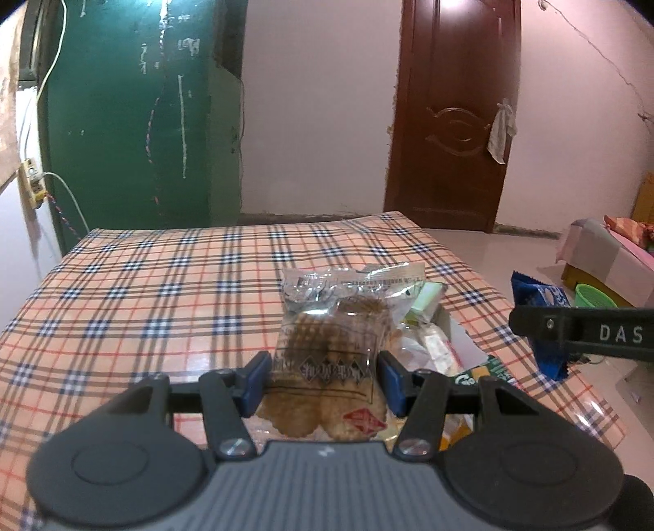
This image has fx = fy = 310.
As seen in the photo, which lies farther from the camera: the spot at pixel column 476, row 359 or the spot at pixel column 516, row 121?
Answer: The spot at pixel column 516, row 121 is farther.
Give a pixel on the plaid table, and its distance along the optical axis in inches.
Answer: column 164, row 294, 16.9 inches
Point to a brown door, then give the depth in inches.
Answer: column 454, row 119, 61.7 inches
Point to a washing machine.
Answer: I'd need a view that shows the washing machine, and this one doesn't.
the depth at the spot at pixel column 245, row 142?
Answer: Roughly 56.8 inches.
